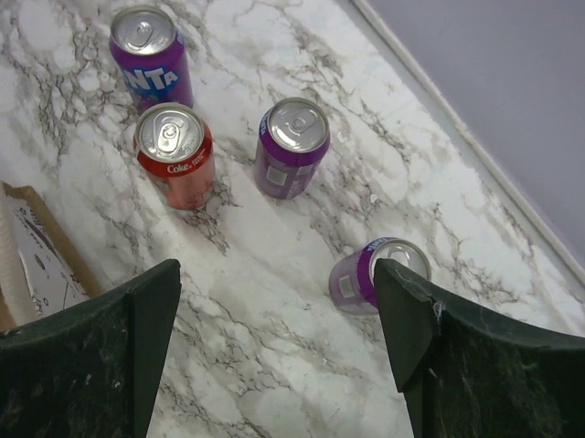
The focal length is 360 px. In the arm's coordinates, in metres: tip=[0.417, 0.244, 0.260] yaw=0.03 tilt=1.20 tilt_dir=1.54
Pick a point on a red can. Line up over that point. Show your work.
Red can: at (174, 141)
Going straight down, the gripper lands at: (245, 309)
Offset right in the picture: about -0.067 m
Offset up in the picture: about 0.121 m
Picture right, in the arm's axes = (cos(yaw), sin(yaw)) = (cos(0.03), sin(0.03)) = (1.000, 0.030)
Picture up, in the arm's axes = (-sin(yaw), cos(yaw)) = (-0.030, 1.000)
Move = offset right * picture right + offset up * picture up = -0.067 * (1.000, 0.030) + 0.121 * (-0.030, 1.000) = (-0.071, 0.119) m
New position = tip + move = (0.417, 0.244) + (-0.071, 0.119) = (0.346, 0.363) m
Distance to move = sqrt((-0.071)^2 + 0.119^2) = 0.139 m
Lined up to begin with (within 0.02 m)? 0.139 >= 0.02, so no
